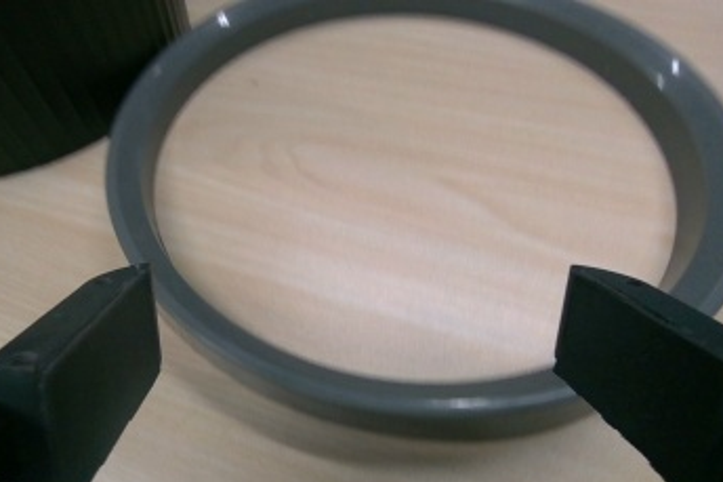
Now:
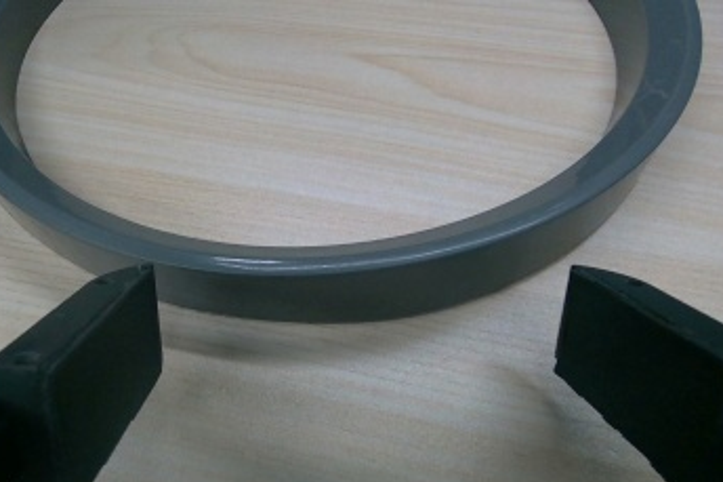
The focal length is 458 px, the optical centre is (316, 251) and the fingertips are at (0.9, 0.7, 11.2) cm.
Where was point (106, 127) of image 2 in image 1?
[227, 233]
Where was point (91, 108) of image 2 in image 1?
[215, 213]
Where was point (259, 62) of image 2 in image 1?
[357, 179]
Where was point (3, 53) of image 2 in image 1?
[150, 148]
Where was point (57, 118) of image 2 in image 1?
[187, 221]
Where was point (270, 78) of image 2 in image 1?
[365, 197]
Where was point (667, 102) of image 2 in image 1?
out of view
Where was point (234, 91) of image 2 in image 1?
[335, 207]
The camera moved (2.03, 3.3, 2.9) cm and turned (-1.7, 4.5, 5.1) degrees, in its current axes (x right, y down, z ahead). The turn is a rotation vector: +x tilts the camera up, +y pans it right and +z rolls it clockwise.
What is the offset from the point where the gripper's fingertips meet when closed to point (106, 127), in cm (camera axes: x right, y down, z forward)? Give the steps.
Same point in image 1: (227, 233)
Lens distortion: small
With the camera's turn undone = (227, 233) rotated by (1.7, -4.5, -5.1) degrees = (187, 229)
Parallax in y = 229 - 127 = 102 px
Pixels from centre = 229 - 251 = -22 px
Depth = (focal length * move down - pixels from centre * move ahead) / parallax = (458 * 3.3 - (-22) * 2.9) / 102 = (1511.4 - (-63.8)) / 102 = 1575.2 / 102 = 15.4 cm
Right of the camera = (x - centre x) * depth / focal length = (106 - 316) * 15.4 / 458 = -7.1 cm
Down from the camera = (y - centre y) * depth / focal length = (127 - 251) * 15.4 / 458 = -4.2 cm
From the fingertips = (right, down, depth) - fingertips = (-7.1, -4.2, 15.4) - (0.9, 0.7, 11.2) = (-8.0, -4.9, 4.2) cm
If I closed now, would that point be between the fingertips? no
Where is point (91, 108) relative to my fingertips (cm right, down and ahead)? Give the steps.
Same point in image 1: (215, 213)
Lens distortion: small
With the camera's turn undone = (215, 213) rotated by (1.7, -4.5, -5.1) degrees = (173, 209)
Parallax in y = 209 - 108 = 101 px
Pixels from centre = 209 - 251 = -42 px
Depth = (focal length * move down - pixels from centre * move ahead) / parallax = (458 * 3.3 - (-42) * 2.9) / 101 = (1511.4 - (-121.8)) / 101 = 1633.2 / 101 = 16.2 cm
Right of the camera = (x - centre x) * depth / focal length = (91 - 316) * 16.2 / 458 = -8.0 cm
Down from the camera = (y - centre y) * depth / focal length = (108 - 251) * 16.2 / 458 = -5.1 cm
From the fingertips = (right, down, depth) - fingertips = (-8.0, -5.1, 16.2) - (0.9, 0.7, 11.2) = (-8.9, -5.8, 5.0) cm
If I closed now, would that point be between the fingertips? no
